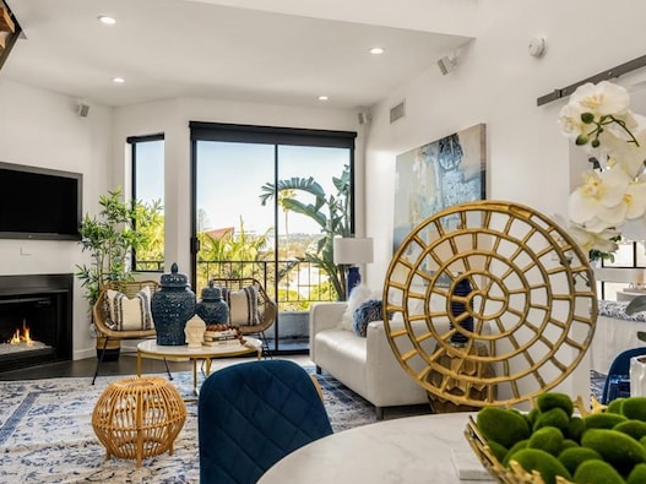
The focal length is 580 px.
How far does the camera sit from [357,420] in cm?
364

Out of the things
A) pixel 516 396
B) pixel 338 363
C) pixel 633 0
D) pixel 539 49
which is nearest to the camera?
pixel 516 396

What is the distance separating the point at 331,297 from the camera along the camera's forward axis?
666 cm

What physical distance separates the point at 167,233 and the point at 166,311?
2295 mm

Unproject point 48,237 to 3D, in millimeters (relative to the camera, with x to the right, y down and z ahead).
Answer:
(-2721, -48, 5791)

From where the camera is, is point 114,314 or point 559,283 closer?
point 559,283

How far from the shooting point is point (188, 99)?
6.06m

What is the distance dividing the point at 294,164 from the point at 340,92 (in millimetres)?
1032

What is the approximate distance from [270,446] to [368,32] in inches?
140

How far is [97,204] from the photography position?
20.8ft

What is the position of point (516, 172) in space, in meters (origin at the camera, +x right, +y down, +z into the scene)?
(1.28, -0.46, 3.82)

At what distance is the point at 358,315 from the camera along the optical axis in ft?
14.8

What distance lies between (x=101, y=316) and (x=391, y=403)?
9.26 feet

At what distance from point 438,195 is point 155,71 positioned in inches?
108

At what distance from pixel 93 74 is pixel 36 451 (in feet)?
11.4

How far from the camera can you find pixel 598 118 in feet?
2.83

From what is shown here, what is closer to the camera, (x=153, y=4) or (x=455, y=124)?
(x=153, y=4)

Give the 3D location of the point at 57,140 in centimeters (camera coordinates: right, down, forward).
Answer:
(-270, -103, 595)

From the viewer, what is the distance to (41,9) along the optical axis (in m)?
3.91

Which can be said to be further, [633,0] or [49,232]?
[49,232]

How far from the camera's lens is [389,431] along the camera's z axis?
121 centimetres

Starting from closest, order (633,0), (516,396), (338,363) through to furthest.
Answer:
(516,396), (633,0), (338,363)

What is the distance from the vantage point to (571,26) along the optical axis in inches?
130
